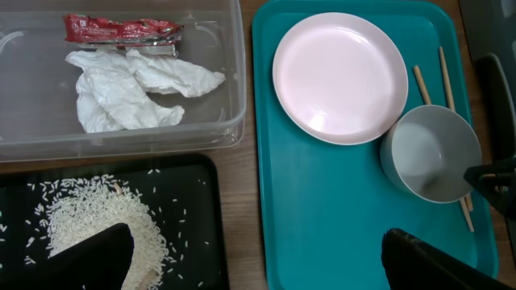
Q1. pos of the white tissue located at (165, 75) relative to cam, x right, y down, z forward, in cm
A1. (-10.6, -8.0, 29.8)

